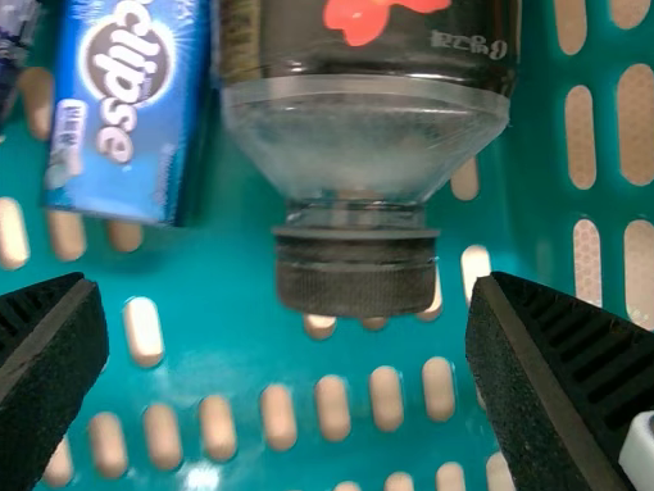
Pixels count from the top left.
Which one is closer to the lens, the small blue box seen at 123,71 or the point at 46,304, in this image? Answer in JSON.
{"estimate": "point at 46,304"}

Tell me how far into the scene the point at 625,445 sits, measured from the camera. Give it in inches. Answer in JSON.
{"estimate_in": 2.6}

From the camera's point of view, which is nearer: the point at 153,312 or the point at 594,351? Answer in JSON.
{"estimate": "point at 594,351"}

